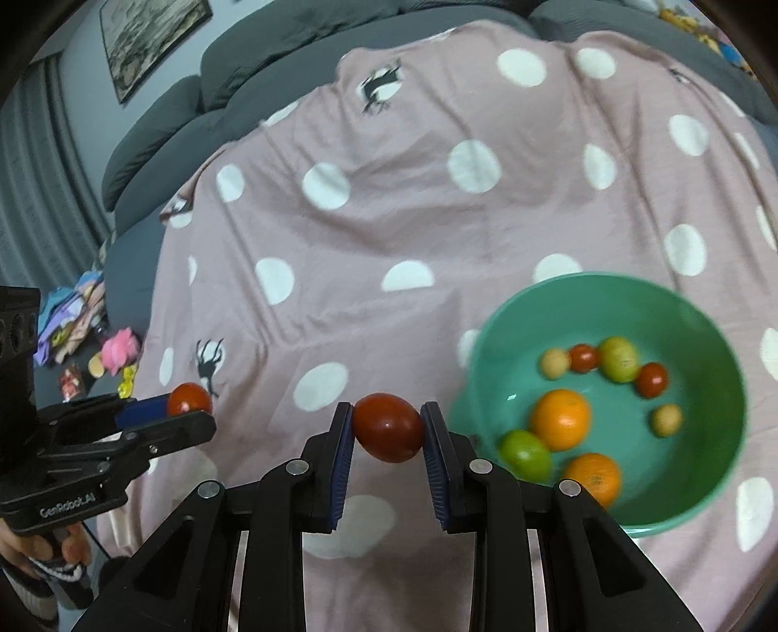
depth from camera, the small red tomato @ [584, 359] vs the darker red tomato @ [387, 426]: farther
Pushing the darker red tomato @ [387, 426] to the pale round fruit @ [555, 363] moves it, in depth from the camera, farther
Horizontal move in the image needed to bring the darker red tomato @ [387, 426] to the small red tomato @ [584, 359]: right.
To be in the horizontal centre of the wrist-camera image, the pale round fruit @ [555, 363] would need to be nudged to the left.
